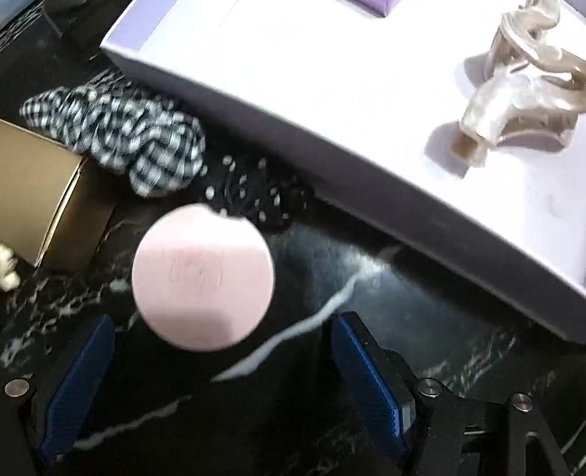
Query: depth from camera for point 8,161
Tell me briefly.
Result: Close to 95 mm.
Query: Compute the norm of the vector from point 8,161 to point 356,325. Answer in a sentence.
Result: It comes to 134 mm.
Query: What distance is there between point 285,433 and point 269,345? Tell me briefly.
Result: Around 37 mm, point to point.
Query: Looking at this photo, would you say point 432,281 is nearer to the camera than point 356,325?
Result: no
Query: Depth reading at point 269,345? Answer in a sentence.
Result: It's about 127 mm away.
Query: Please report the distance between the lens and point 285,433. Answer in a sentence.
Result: It's 123 mm away.
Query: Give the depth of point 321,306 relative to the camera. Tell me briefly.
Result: Roughly 129 mm from the viewpoint.
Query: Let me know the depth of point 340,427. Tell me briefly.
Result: Depth: 123 mm.
